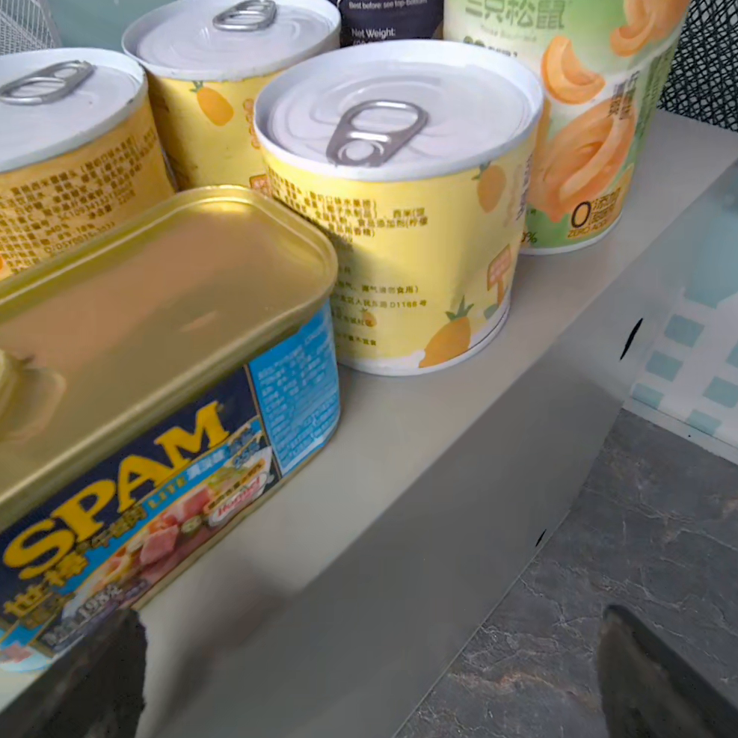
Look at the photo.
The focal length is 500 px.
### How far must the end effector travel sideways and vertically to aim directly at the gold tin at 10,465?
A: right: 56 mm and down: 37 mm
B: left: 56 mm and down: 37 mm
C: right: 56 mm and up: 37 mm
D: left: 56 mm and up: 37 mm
D

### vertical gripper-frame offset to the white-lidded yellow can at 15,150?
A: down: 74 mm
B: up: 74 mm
B

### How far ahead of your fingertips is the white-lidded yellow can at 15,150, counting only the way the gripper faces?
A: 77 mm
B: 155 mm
A

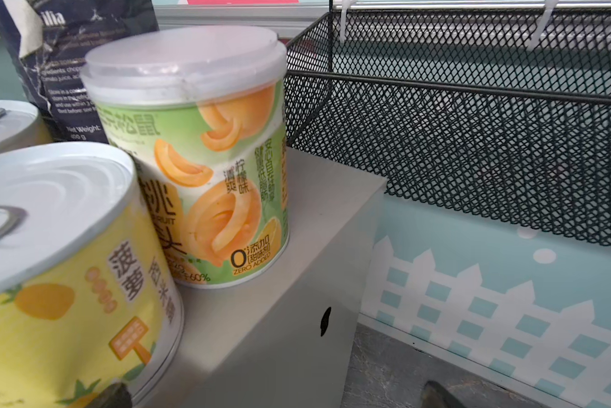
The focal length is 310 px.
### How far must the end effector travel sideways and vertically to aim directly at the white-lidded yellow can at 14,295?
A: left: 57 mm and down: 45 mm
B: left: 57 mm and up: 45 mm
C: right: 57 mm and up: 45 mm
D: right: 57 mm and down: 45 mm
B

